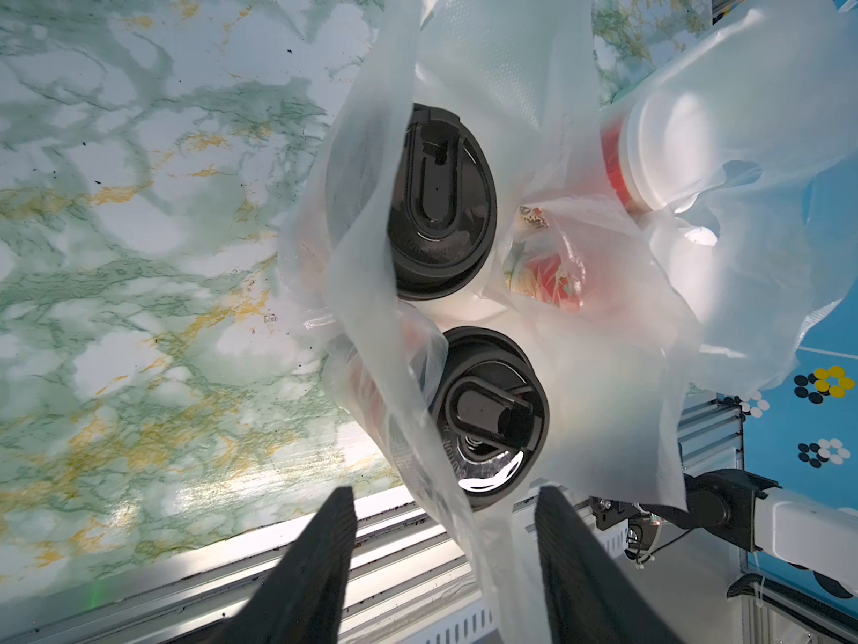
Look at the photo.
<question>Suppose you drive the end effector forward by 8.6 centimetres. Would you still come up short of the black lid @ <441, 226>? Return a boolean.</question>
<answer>True</answer>
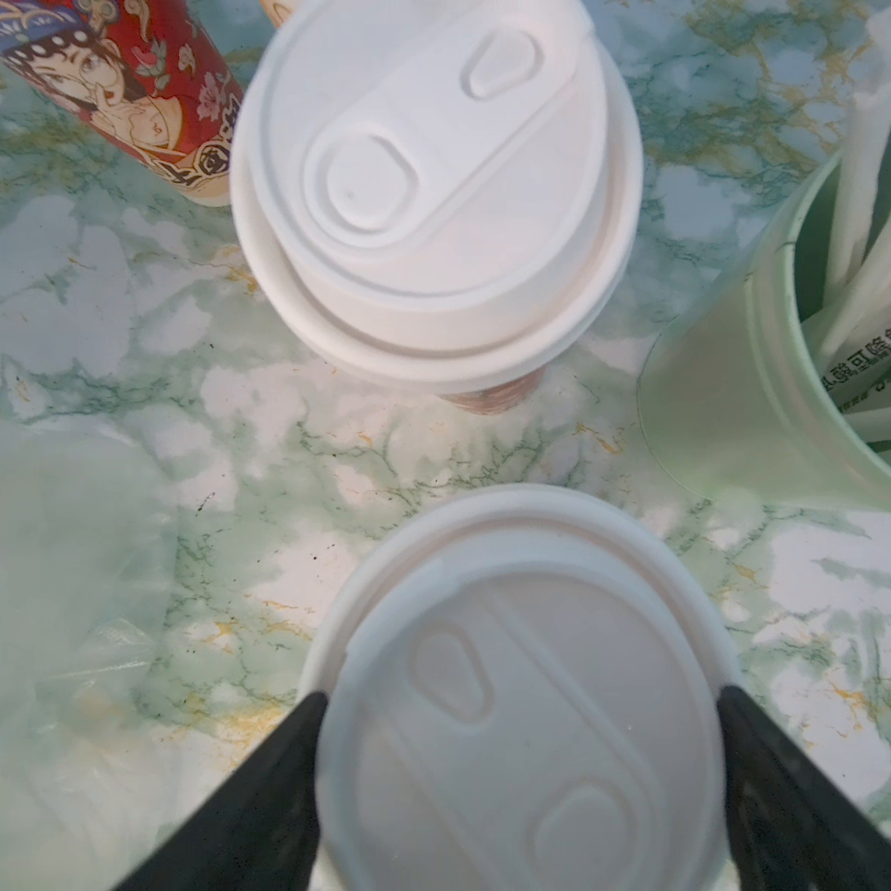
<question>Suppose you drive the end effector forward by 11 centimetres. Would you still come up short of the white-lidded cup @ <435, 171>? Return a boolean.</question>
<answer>False</answer>
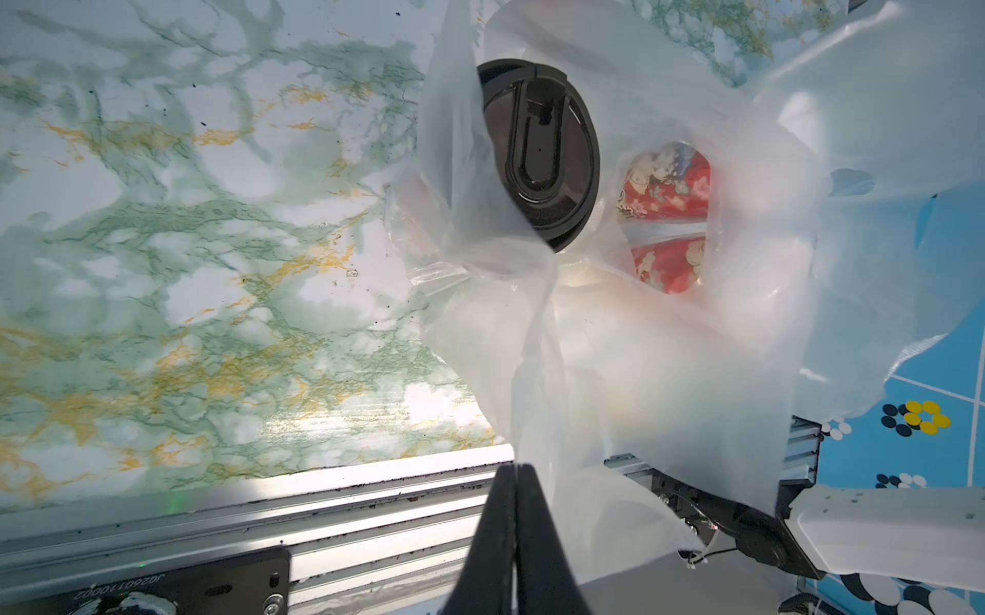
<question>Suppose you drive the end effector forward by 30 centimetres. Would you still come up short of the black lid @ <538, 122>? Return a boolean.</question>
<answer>False</answer>
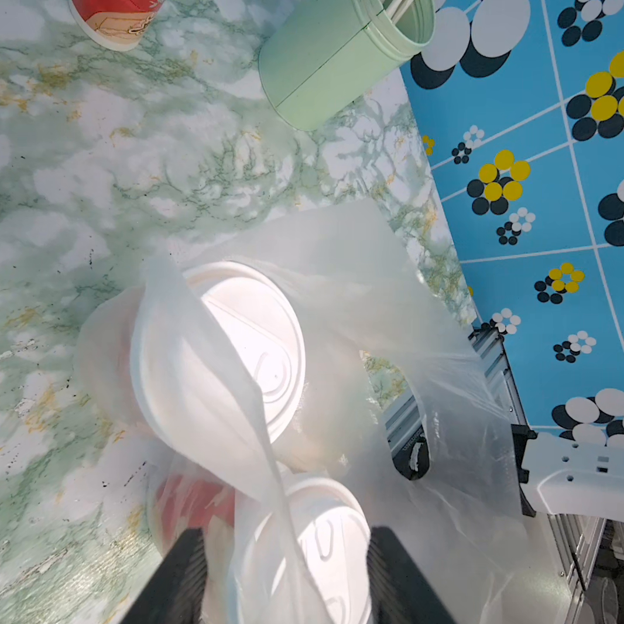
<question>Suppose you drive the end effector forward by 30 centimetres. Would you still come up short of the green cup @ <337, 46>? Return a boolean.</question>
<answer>True</answer>
